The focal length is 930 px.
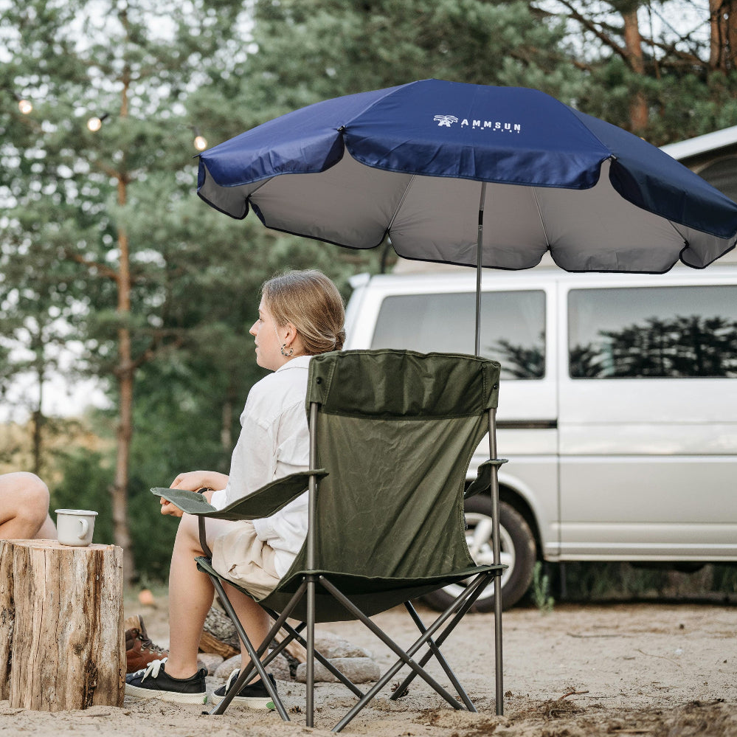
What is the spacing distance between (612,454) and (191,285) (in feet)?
24.1

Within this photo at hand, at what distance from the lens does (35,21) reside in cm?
1080

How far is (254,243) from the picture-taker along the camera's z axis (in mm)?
10250

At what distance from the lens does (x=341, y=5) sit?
9616mm

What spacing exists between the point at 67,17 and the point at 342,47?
3.55 m

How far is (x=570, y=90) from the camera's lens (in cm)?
750

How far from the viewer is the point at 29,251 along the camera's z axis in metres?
10.3

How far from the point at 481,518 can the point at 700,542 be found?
1.17 metres

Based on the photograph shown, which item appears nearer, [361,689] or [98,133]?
[361,689]

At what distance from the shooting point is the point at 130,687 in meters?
2.77

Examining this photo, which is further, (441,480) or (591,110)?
(591,110)

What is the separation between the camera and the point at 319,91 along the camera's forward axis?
34.8 feet

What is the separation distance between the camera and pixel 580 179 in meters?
2.34

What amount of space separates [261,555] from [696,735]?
117 cm

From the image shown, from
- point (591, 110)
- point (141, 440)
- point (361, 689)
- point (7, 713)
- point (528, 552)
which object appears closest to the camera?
point (7, 713)

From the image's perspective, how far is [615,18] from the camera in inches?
332

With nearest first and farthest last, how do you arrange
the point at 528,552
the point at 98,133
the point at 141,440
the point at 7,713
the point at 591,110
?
the point at 7,713, the point at 528,552, the point at 591,110, the point at 98,133, the point at 141,440

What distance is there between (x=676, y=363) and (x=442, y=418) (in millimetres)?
2875

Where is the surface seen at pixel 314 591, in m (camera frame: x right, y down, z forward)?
(-0.14, 0.56, 2.33)

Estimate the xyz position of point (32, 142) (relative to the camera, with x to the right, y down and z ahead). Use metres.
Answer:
(-3.84, -2.58, 10.61)

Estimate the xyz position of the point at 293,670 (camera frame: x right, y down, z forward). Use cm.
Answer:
(-29, 117, 359)

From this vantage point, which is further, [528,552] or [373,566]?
[528,552]

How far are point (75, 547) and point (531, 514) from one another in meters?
3.15
